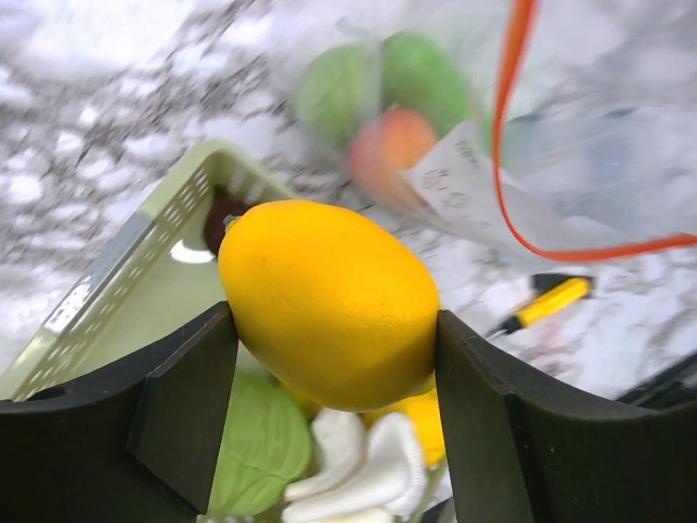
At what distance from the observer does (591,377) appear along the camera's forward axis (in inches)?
17.64

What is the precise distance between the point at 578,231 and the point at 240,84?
361 millimetres

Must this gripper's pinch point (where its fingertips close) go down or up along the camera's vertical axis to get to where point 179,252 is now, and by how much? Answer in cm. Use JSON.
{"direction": "up", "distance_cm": 3.0}

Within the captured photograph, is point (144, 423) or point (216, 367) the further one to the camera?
point (216, 367)

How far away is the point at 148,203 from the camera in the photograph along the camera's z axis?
0.794 ft

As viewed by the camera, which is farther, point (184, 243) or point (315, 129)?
point (315, 129)

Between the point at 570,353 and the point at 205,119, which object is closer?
the point at 205,119

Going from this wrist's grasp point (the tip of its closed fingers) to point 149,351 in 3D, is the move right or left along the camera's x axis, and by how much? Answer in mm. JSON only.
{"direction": "left", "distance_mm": 41}

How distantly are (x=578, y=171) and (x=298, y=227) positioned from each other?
0.413m

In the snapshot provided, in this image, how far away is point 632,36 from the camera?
0.491 metres

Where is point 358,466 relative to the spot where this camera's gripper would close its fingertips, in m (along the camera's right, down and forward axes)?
(0.011, 0.106, 0.115)

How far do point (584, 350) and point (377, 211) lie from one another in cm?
27.0

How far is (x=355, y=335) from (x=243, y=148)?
0.265 m

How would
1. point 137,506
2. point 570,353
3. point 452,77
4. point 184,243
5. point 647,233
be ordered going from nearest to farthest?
1. point 137,506
2. point 452,77
3. point 184,243
4. point 570,353
5. point 647,233

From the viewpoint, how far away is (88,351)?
0.975 feet

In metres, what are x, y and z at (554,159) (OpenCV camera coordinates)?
(0.209, -0.110, 0.435)

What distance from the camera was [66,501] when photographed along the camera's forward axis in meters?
0.062

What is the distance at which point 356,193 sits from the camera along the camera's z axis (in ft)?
1.226

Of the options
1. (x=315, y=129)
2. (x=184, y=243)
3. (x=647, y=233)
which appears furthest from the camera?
(x=647, y=233)

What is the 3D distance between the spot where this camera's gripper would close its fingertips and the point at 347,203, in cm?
23.4

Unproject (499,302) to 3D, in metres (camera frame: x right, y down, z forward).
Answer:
(0.144, 0.035, 0.415)

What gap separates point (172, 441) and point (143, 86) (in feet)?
1.031

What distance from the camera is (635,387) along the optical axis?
0.467 metres

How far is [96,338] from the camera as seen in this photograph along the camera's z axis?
29.6 cm

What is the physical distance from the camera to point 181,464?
0.096 m

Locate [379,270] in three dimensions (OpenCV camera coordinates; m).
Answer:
(0.008, 0.001, 0.127)

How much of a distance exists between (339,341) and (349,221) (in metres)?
0.038
